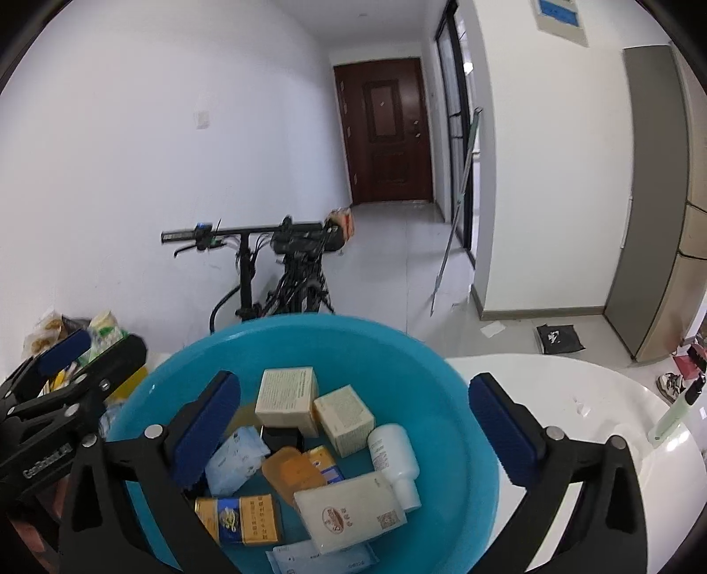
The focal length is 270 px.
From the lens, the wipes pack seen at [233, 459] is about 213 mm away.
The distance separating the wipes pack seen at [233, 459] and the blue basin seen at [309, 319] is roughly 180 mm.
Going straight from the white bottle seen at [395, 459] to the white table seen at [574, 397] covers 253 mm.
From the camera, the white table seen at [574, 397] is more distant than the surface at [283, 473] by 42 mm.
